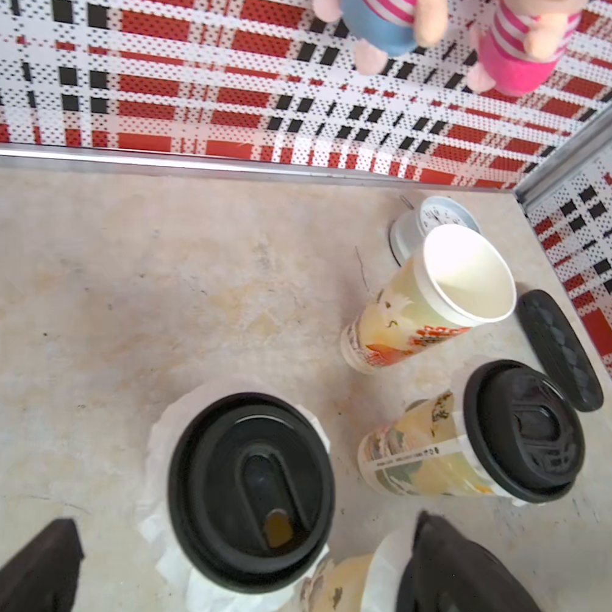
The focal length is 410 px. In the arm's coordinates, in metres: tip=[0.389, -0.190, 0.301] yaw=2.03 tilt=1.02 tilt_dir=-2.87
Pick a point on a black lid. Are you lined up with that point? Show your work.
Black lid: at (253, 501)
Spot straight below the gripper: (171, 547)
Error right in the picture ≈ 0.035 m
Error up in the picture ≈ 0.018 m
Picture right, in the arm's axes = (cos(yaw), sin(yaw)) = (cos(2.03), sin(2.03)) = (-0.443, 0.896)
Picture up, in the arm's axes = (-sin(yaw), cos(yaw)) = (-0.896, -0.443)
Move = error right * picture right + error up * picture up = 0.035 * (-0.443, 0.896) + 0.018 * (-0.896, -0.443) = (-0.032, 0.023) m
New position = tip + move = (0.389, -0.190) + (-0.032, 0.023) = (0.357, -0.167) m
Distance to move = sqrt((-0.032)^2 + 0.023^2) = 0.039 m
Lined up (within 0.02 m)? 0.039 >= 0.02, so no
